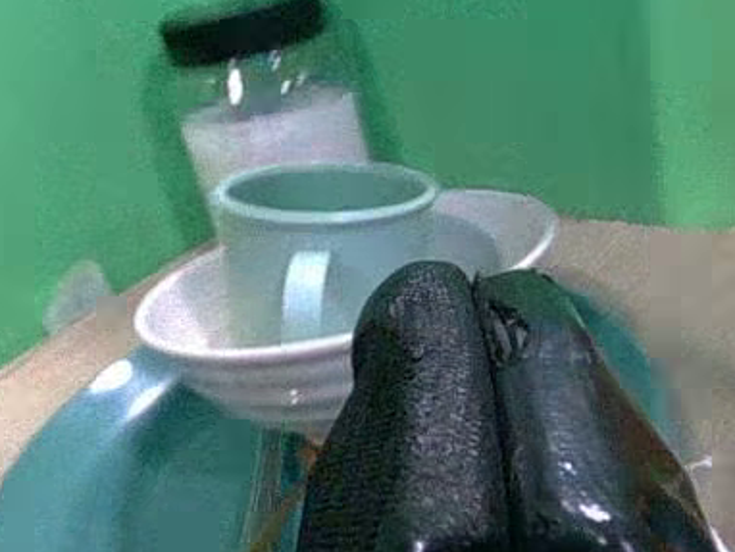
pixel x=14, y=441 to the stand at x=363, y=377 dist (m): not in view
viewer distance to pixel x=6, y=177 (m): 0.42
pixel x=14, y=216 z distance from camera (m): 0.42
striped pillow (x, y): striped pillow not found
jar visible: Y
